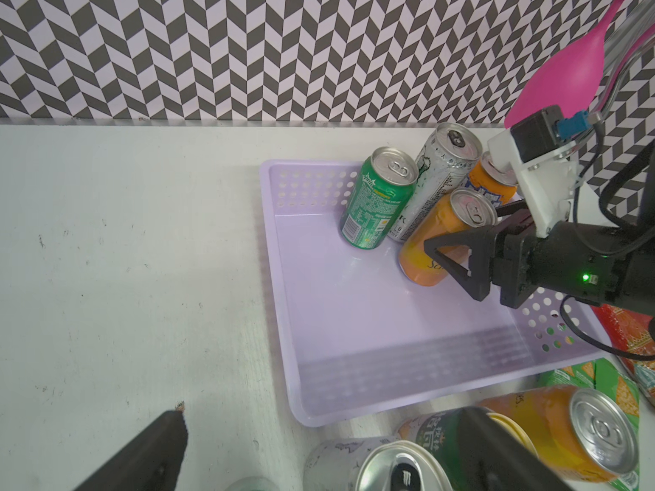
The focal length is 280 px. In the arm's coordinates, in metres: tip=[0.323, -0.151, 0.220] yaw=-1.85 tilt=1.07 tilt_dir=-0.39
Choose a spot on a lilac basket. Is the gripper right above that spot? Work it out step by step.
Lilac basket: pixel (361, 326)
Where the gripper would land: (263, 443)
Offset right in the picture ≈ 0.107 m
Offset up in the picture ≈ 0.111 m
Picture right, in the arm's axes = (cos(yaw), sin(yaw)) = (cos(-1.85), sin(-1.85)) = (-0.276, -0.961)
Picture up, in the arm's axes = (-sin(yaw), cos(yaw)) = (0.961, -0.276)
Move = offset right * picture right + offset up * picture up = 0.107 * (-0.276, -0.961) + 0.111 * (0.961, -0.276) = (0.077, -0.133) m
Goal = tip + move = (0.323, -0.151) + (0.077, -0.133) = (0.400, -0.284) m
Distance to move = sqrt(0.077^2 + (-0.133)^2) = 0.154 m
Lined up (within 0.02 m)? 0.154 >= 0.02, so no
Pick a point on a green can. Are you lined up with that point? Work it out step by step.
Green can: pixel (378, 197)
Where the gripper would land: (263, 443)
Offset right in the picture ≈ 0.101 m
Offset up in the picture ≈ 0.209 m
Picture right, in the arm's axes = (cos(yaw), sin(yaw)) = (cos(-1.85), sin(-1.85)) = (-0.276, -0.961)
Picture up, in the arm's axes = (-sin(yaw), cos(yaw)) = (0.961, -0.276)
Move = offset right * picture right + offset up * picture up = 0.101 * (-0.276, -0.961) + 0.209 * (0.961, -0.276) = (0.173, -0.155) m
Goal = tip + move = (0.323, -0.151) + (0.173, -0.155) = (0.496, -0.306) m
Distance to move = sqrt(0.173^2 + (-0.155)^2) = 0.232 m
Lined up (within 0.02 m)? 0.232 >= 0.02, so no
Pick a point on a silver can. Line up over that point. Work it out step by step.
Silver can: pixel (436, 171)
Where the gripper would land: (263, 443)
Offset right in the picture ≈ 0.156 m
Offset up in the picture ≈ 0.228 m
Picture right, in the arm's axes = (cos(yaw), sin(yaw)) = (cos(-1.85), sin(-1.85)) = (-0.276, -0.961)
Picture up, in the arm's axes = (-sin(yaw), cos(yaw)) = (0.961, -0.276)
Move = offset right * picture right + offset up * picture up = 0.156 * (-0.276, -0.961) + 0.228 * (0.961, -0.276) = (0.176, -0.213) m
Goal = tip + move = (0.323, -0.151) + (0.176, -0.213) = (0.499, -0.364) m
Distance to move = sqrt(0.176^2 + (-0.213)^2) = 0.276 m
Lined up to begin with (within 0.02 m)? 0.276 >= 0.02, so no
